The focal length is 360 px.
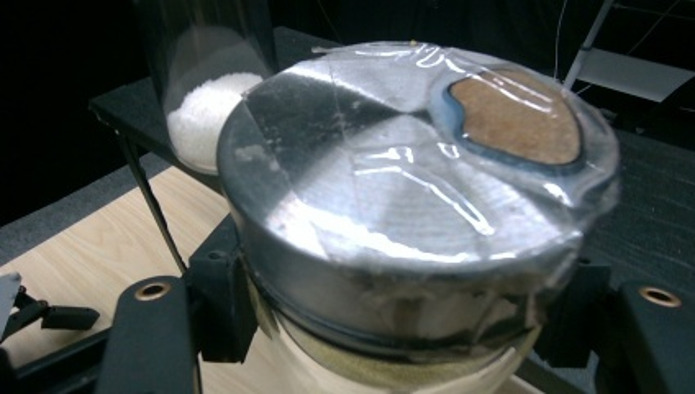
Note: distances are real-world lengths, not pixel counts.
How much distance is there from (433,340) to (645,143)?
0.260 m

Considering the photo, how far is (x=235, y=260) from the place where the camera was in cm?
7.3

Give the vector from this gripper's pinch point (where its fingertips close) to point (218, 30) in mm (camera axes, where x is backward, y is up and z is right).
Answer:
(-33, 75, -61)

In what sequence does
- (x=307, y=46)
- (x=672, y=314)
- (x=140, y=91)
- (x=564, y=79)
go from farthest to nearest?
(x=564, y=79) > (x=307, y=46) > (x=140, y=91) > (x=672, y=314)

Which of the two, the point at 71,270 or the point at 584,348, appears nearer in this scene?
the point at 584,348

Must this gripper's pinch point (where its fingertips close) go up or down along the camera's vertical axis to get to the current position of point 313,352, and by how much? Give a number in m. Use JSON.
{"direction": "down", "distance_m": 0.022}

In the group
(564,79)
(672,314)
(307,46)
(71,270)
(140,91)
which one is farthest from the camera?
(564,79)

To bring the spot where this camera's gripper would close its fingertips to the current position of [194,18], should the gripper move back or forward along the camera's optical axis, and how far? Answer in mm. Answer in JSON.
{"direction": "forward", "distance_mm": 28}

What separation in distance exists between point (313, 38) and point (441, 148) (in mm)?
327

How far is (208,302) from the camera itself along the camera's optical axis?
0.238 feet

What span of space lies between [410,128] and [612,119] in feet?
7.694

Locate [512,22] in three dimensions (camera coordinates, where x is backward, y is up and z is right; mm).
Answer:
(-1897, 934, 887)

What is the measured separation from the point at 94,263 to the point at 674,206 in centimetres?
52.1

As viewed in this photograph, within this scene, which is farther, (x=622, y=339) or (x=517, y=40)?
(x=517, y=40)

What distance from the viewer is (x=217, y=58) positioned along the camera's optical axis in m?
0.151

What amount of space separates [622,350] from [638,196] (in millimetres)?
174

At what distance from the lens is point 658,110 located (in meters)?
0.805

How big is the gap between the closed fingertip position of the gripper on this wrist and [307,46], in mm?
270

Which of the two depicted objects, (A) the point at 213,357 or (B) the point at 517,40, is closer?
(A) the point at 213,357

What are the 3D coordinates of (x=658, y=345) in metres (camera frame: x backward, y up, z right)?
(-0.054, -0.023, 0.047)

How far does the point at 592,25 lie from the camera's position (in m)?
1.650

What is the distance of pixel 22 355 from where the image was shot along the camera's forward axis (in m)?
0.335

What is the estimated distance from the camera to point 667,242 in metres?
0.171

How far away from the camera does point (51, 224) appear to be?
1.187 m

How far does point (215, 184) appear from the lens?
0.201 metres

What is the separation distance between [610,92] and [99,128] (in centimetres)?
230.5

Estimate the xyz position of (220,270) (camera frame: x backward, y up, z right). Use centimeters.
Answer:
(-7.1, -1.5, -2.5)
